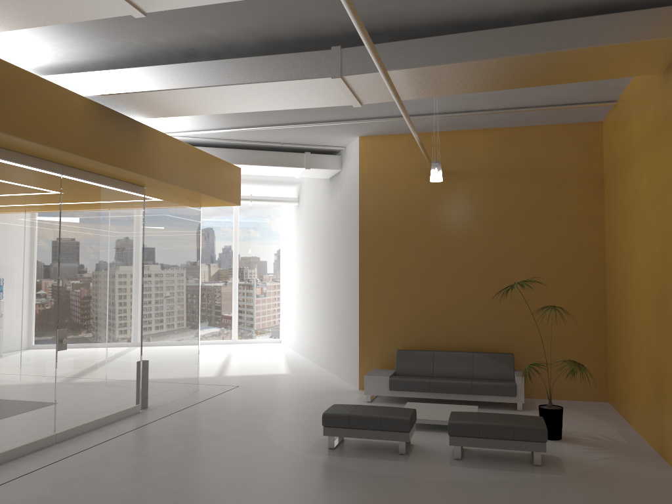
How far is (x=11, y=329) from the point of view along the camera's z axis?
619cm

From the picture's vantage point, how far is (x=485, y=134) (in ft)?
32.4

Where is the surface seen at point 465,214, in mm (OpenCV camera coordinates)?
(2205, -642, 9901)

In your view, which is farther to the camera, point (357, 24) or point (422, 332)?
point (422, 332)

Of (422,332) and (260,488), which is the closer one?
(260,488)

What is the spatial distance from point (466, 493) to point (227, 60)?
4.99 meters

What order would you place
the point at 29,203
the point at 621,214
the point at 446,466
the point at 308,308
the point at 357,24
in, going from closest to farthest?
the point at 357,24
the point at 446,466
the point at 29,203
the point at 621,214
the point at 308,308

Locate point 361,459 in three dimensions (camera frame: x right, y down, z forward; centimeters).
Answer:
(27, 222, 621)

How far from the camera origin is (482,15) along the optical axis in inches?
224

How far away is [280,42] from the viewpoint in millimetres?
6344

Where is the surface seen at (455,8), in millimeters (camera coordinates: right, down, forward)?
(1143, -2321, 5556)

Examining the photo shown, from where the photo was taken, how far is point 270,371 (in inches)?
482

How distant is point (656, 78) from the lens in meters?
6.37

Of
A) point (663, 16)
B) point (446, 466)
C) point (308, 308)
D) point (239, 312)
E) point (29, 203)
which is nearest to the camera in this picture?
point (663, 16)

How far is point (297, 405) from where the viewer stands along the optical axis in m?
8.89

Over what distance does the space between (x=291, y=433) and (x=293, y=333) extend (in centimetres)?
891

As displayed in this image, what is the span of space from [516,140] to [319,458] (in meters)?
6.26

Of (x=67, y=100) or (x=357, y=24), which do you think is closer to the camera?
(x=357, y=24)

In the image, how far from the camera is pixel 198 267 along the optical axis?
33.3ft

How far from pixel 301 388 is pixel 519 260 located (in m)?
4.37

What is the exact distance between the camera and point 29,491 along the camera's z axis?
17.2ft

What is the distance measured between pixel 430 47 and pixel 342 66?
0.91m

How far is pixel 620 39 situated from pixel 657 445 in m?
4.36
